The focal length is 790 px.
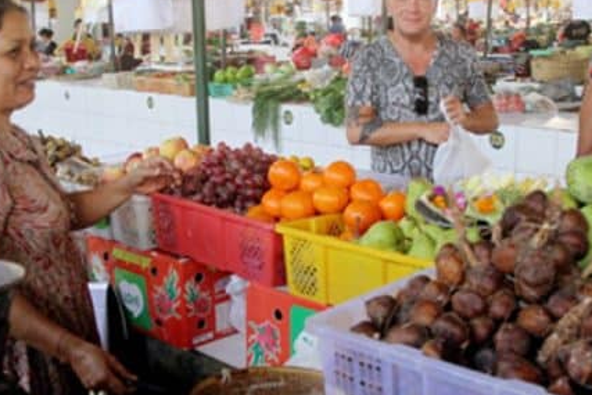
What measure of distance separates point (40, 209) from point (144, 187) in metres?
0.77

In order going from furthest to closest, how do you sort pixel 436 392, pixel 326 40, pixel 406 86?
1. pixel 326 40
2. pixel 406 86
3. pixel 436 392

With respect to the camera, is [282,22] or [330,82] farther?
[282,22]

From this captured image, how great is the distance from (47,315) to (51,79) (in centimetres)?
714

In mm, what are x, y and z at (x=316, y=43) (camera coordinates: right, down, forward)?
(273, -2024, 10566)

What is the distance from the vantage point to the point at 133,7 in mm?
3817

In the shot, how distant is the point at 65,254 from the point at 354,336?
1.18 metres

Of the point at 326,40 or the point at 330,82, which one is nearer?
the point at 330,82

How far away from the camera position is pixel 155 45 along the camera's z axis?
39.8 feet

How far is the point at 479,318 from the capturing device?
4.05 feet

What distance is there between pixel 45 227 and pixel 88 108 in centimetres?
613

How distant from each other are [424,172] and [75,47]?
411 inches

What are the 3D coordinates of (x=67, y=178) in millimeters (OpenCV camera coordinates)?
(-1075, -90, 3734)

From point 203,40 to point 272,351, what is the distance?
5.80ft

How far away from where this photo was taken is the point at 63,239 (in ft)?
7.10

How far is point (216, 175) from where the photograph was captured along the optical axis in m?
3.13

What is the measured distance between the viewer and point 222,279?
336cm

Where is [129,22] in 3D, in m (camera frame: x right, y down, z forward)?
(-0.79, -0.83, 3.83)

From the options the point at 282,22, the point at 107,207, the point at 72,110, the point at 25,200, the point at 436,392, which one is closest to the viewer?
the point at 436,392

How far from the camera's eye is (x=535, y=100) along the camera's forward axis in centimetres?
550

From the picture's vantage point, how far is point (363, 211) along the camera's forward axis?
264 cm

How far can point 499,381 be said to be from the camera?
3.57 feet

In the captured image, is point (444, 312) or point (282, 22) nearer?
point (444, 312)
